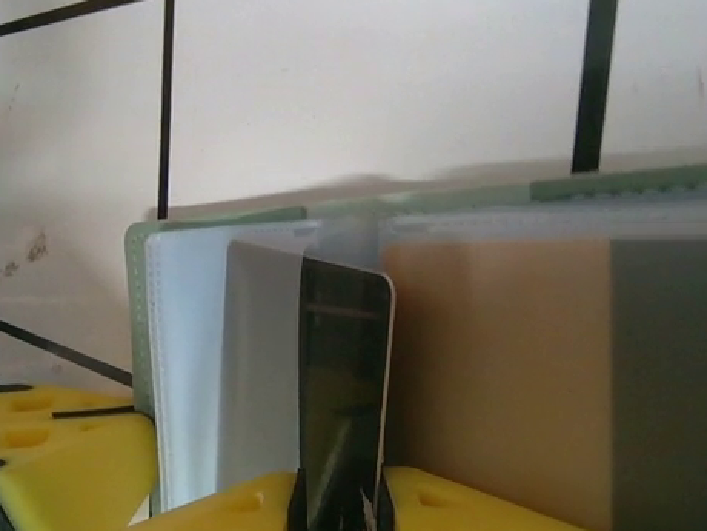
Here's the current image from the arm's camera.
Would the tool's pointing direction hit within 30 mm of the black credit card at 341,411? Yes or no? yes
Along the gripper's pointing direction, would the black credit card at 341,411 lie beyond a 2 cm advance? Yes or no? no
